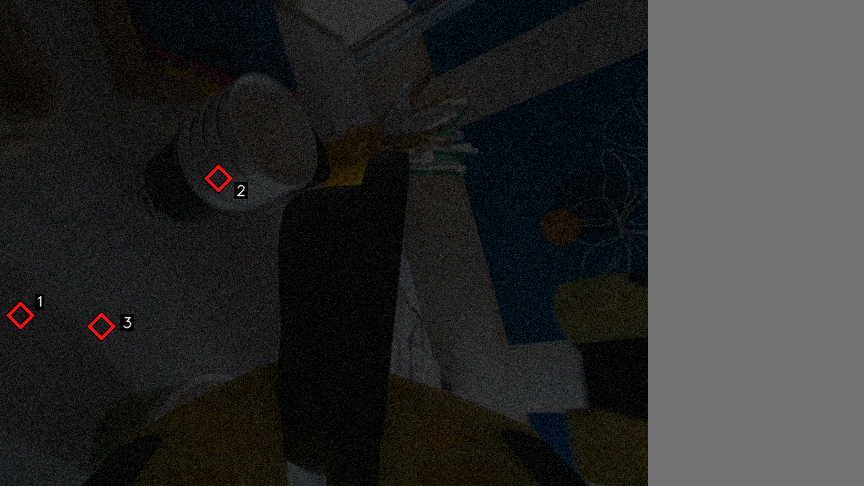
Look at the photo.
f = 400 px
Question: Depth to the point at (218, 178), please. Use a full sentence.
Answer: The point at (218, 178) is at a depth of 28.4 cm.

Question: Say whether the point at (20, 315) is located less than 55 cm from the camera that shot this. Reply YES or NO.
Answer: YES

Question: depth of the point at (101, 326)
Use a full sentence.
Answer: Measured from the camera, the point at (101, 326) is 31.1 cm away.

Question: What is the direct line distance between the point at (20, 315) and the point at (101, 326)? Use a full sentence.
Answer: The 3D distance between the point at (20, 315) and the point at (101, 326) comes to 5.4 cm.

